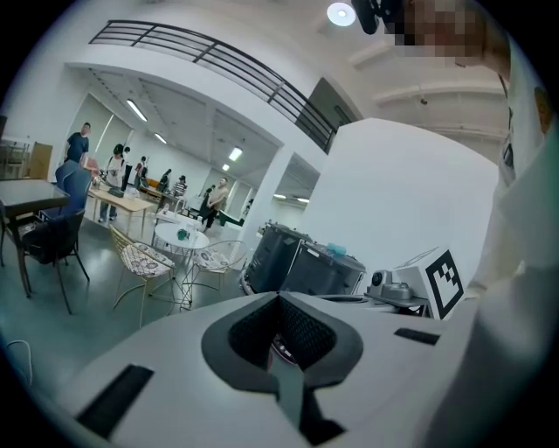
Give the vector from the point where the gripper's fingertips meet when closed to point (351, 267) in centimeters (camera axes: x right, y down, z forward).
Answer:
(59.0, 30.7, 88.5)

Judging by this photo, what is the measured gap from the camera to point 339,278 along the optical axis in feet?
3.149

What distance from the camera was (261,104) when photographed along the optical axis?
5.480ft

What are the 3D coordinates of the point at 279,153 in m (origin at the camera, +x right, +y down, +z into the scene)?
(0.001, -1.194, 2.076)

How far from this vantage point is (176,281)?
1260 mm

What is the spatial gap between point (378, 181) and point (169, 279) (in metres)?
2.925

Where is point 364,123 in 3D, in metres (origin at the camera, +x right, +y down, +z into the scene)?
(1.585, -1.878, 1.863)

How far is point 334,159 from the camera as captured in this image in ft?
7.643

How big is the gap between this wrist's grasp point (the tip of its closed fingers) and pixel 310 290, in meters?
1.111

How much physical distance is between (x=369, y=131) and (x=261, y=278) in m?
2.941

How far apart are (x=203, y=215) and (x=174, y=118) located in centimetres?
286.6

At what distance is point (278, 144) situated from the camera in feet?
7.017

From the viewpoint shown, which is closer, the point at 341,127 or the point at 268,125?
the point at 268,125

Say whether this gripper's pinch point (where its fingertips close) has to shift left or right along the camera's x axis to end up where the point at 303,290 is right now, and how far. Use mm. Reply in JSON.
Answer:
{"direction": "right", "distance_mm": 206}

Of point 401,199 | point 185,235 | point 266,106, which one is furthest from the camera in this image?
point 266,106

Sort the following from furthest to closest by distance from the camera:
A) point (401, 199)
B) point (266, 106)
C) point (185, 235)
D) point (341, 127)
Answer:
point (341, 127)
point (266, 106)
point (401, 199)
point (185, 235)

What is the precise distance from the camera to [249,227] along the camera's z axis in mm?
2123

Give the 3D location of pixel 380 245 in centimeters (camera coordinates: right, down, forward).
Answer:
(118.7, 25.2, 133.1)

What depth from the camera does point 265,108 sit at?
5.615 ft

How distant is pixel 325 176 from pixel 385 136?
1.264 meters

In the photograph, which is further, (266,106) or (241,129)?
(241,129)

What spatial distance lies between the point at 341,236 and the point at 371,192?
753 mm

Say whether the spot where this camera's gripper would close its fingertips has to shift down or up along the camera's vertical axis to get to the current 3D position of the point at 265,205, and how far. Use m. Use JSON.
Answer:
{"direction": "up", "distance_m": 0.368}

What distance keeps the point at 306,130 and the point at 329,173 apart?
104.1cm

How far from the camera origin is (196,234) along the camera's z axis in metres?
0.970

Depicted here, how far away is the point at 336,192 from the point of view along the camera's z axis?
2077 mm

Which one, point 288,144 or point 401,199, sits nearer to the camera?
point 401,199
